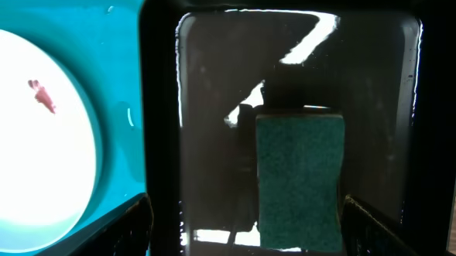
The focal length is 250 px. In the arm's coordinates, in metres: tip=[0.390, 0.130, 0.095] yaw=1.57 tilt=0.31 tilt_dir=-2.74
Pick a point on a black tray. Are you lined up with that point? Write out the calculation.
Black tray: at (441, 0)
Where the gripper would land: (258, 155)
Error right in the image ≈ 0.102 m
Error up in the image ≈ 0.094 m
Image right, in the arm's axes = (cos(yaw), sin(yaw)) = (cos(1.57), sin(1.57)) = (0.001, 1.000)
Image up, in the arm's axes = (-sin(yaw), cos(yaw)) = (-1.000, 0.001)
Move = error right × image right + error up × image up = 0.102 × (0.001, 1.000) + 0.094 × (-1.000, 0.001) = (-0.094, 0.102) m
Goal = tip + move = (0.390, 0.130) + (-0.094, 0.102) = (0.296, 0.232) m
Length of the move = √((-0.094)² + 0.102²) = 0.139 m
Lined up (within 0.02 m)? 0.139 ≥ 0.02, so no
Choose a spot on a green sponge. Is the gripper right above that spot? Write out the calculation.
Green sponge: at (300, 139)
Where the gripper would land: (258, 155)
Error right in the image ≈ 0.026 m
Error up in the image ≈ 0.011 m
Image right, in the arm's axes = (cos(yaw), sin(yaw)) = (cos(1.57), sin(1.57)) = (0.001, 1.000)
Image up, in the arm's axes = (-sin(yaw), cos(yaw)) = (-1.000, 0.001)
Move = error right × image right + error up × image up = 0.026 × (0.001, 1.000) + 0.011 × (-1.000, 0.001) = (-0.011, 0.026) m
Goal = tip + move = (0.390, 0.130) + (-0.011, 0.026) = (0.379, 0.156) m
Length of the move = √((-0.011)² + 0.026²) = 0.028 m
Lined up (within 0.02 m)? 0.028 ≥ 0.02, so no
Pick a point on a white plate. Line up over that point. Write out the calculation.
White plate: at (47, 139)
Where the gripper would land: (258, 155)
Error right in the image ≈ -0.185 m
Error up in the image ≈ -0.005 m (as if seen from straight overhead; perspective puts the point's pixel above the landing spot)
Image right, in the arm's axes = (cos(yaw), sin(yaw)) = (cos(1.57), sin(1.57)) = (0.001, 1.000)
Image up, in the arm's axes = (-sin(yaw), cos(yaw)) = (-1.000, 0.001)
Move = error right × image right + error up × image up = -0.185 × (0.001, 1.000) + (-0.005) × (-1.000, 0.001) = (0.005, -0.185) m
Goal = tip + move = (0.390, 0.130) + (0.005, -0.185) = (0.395, -0.055) m
Length of the move = √(0.005² + (-0.185)²) = 0.185 m
Already lined up (within 0.02 m)? 0.185 ≥ 0.02, so no
